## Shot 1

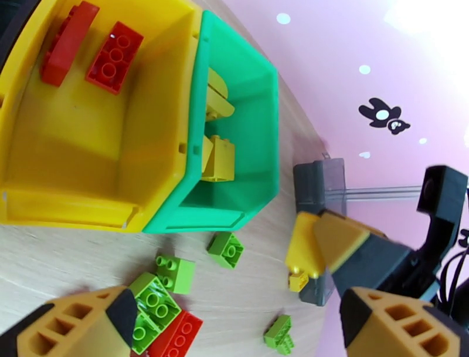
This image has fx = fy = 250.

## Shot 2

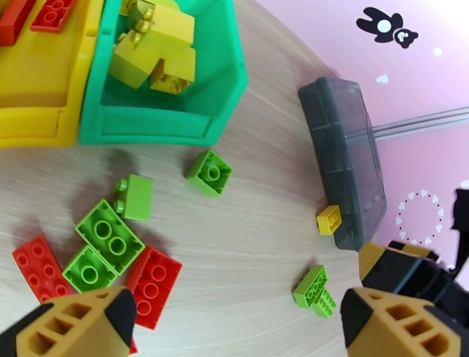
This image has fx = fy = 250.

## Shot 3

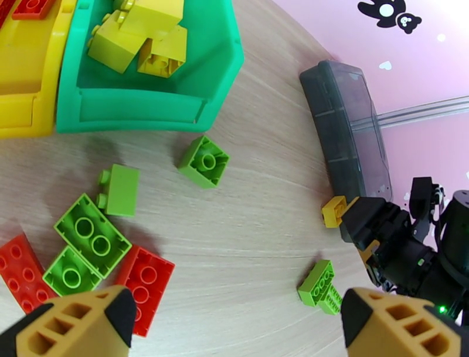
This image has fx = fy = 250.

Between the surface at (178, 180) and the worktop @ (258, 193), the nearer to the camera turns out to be the surface at (178, 180).
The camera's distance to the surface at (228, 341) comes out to 21.6cm.
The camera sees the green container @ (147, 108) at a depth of 14.9cm.
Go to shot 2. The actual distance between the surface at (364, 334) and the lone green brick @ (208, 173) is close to 18.9cm.
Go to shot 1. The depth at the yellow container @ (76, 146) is 15.6cm.
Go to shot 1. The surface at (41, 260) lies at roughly 12.7cm from the camera.
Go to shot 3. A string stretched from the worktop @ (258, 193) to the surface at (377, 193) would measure 24.7cm.
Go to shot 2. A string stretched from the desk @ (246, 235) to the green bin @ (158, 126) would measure 15.6cm.
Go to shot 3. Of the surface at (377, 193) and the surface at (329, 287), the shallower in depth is the surface at (329, 287).
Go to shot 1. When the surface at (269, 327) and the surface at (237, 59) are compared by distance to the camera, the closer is the surface at (237, 59).
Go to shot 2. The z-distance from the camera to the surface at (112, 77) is 18.1cm.
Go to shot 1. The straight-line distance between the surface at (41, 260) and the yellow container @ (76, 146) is 9.2cm.
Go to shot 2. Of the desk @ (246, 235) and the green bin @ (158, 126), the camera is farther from the desk.
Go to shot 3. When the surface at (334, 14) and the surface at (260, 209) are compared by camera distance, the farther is the surface at (334, 14).
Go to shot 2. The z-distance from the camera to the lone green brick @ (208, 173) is 23.0cm.
